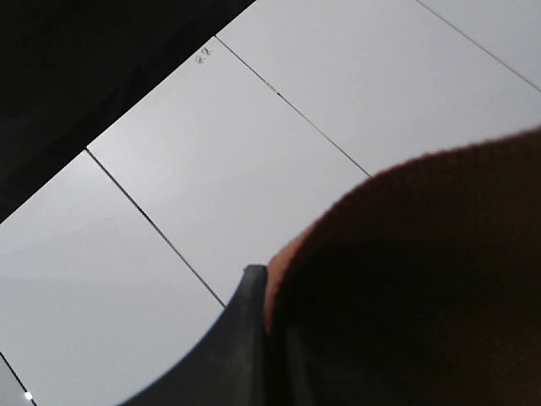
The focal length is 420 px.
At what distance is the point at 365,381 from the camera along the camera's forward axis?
2.55 inches

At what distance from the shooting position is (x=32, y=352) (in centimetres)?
78.1

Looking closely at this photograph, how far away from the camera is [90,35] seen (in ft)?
6.142

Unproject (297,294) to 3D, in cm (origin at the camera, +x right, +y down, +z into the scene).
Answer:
(0.7, 2.6, 9.7)

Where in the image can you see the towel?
(423,280)

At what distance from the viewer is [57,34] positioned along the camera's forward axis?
189.2cm

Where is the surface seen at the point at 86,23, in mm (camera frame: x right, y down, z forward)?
(-818, -725, 1892)

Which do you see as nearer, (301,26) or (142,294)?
(142,294)

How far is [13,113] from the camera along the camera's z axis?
179.4cm

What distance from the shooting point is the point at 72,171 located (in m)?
0.896

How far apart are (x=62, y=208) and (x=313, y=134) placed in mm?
541

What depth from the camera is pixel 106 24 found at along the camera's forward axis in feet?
6.165

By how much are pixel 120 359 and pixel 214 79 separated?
1.959ft

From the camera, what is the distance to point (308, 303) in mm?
93

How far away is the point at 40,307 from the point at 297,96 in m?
0.664

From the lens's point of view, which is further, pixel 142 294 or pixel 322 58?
pixel 322 58

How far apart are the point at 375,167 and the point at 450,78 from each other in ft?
0.856
